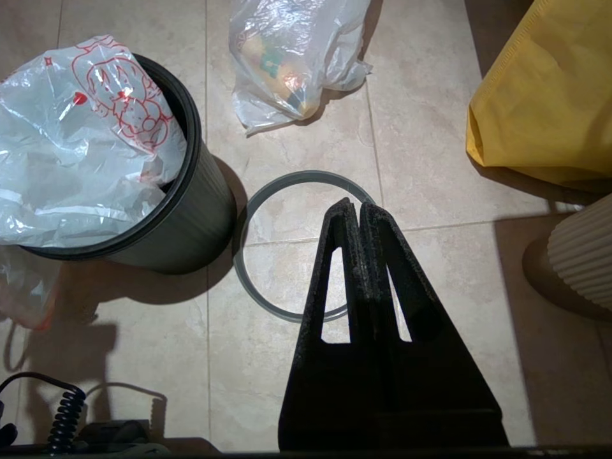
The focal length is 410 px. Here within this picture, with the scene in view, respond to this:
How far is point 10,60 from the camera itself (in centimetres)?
81.7

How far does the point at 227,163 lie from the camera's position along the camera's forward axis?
73.1 cm

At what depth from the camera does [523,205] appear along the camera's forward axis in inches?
25.92

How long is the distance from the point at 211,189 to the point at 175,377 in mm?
310

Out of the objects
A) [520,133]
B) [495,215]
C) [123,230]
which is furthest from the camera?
[495,215]

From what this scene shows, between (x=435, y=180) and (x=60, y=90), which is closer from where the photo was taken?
(x=60, y=90)

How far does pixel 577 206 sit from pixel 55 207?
73.3 cm

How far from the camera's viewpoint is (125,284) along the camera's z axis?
697 millimetres

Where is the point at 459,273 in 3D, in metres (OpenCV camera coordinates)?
(0.244, 0.069, 0.641)

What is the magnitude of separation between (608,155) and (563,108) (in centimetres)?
8.7

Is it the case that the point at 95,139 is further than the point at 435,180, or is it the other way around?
the point at 435,180

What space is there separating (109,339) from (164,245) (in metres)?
0.267

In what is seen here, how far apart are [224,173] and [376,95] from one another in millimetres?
304

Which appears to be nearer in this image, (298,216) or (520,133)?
(520,133)

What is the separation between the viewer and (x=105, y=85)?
448 millimetres

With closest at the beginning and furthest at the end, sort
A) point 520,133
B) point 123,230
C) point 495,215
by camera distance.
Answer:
point 123,230, point 520,133, point 495,215

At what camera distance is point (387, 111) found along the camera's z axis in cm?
72.7

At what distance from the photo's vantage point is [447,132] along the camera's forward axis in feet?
2.313

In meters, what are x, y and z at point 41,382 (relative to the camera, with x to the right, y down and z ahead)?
(-0.418, 0.243, 0.669)

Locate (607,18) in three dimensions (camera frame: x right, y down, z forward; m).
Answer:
(0.311, -0.217, 0.403)

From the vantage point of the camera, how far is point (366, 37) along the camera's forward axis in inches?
30.13

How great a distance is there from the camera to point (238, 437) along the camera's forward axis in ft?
2.008

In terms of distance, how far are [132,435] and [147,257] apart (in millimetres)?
260
